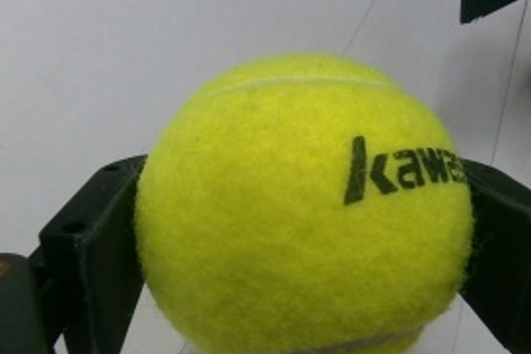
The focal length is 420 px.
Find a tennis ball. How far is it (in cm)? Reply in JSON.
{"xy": [304, 211], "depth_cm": 6.8}
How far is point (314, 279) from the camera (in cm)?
6.9
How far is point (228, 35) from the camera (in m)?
0.233
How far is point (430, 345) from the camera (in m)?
0.162
